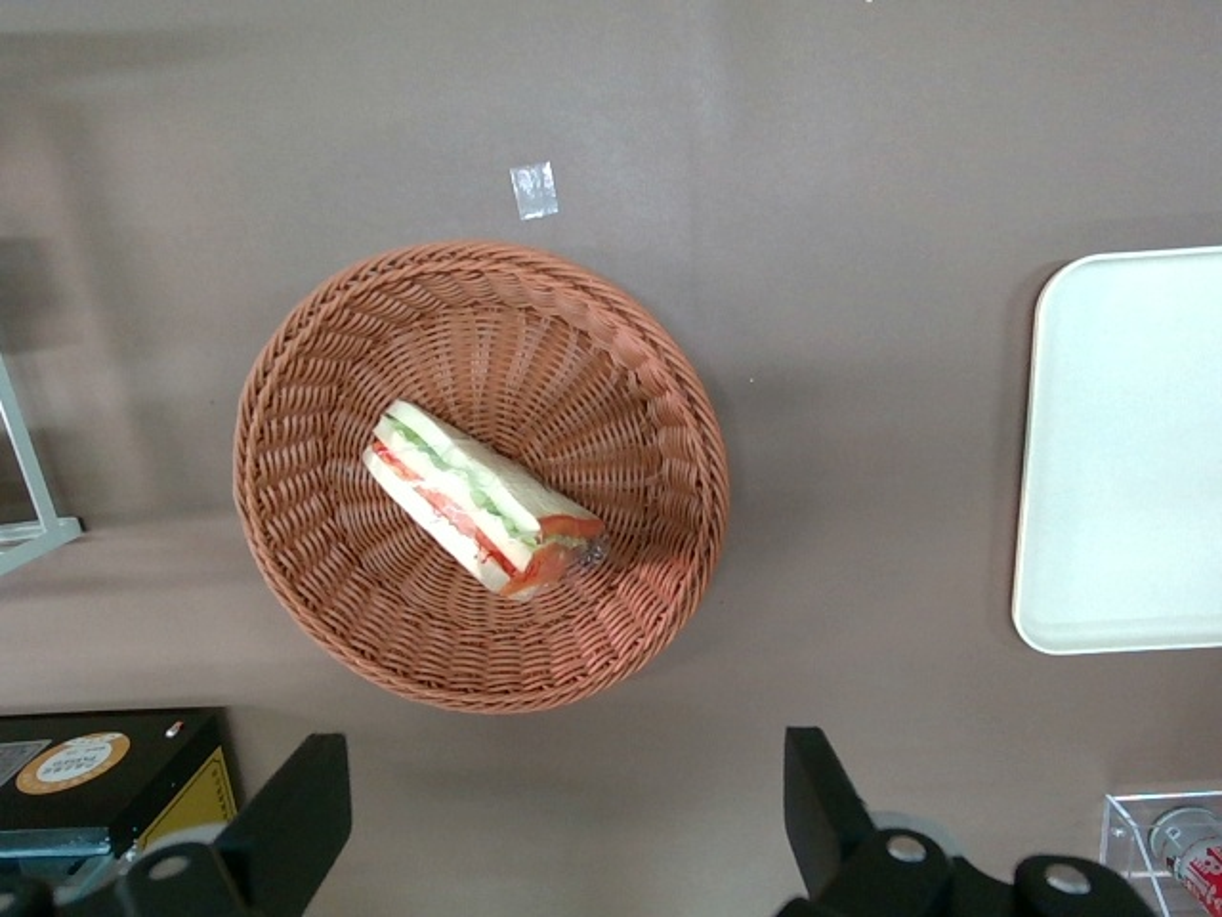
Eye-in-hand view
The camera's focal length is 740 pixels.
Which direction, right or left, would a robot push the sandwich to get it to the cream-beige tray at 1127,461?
right
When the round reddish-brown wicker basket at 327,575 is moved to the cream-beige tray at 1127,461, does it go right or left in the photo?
right
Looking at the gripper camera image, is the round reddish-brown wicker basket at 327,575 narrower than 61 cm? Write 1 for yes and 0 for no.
1
